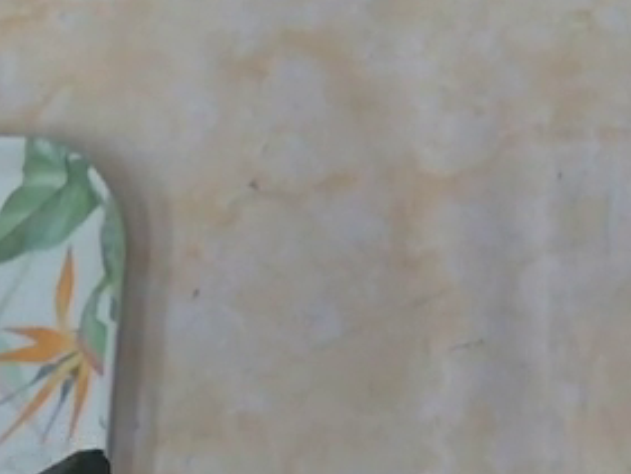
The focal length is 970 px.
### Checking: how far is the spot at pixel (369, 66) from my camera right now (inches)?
14.6 inches

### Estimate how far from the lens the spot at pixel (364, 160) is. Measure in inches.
14.4 inches

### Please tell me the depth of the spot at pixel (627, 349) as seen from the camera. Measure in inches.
12.8 inches

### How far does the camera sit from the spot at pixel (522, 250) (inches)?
13.4 inches

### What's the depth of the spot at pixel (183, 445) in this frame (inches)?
14.3 inches

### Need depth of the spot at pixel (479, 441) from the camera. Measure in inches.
13.1 inches

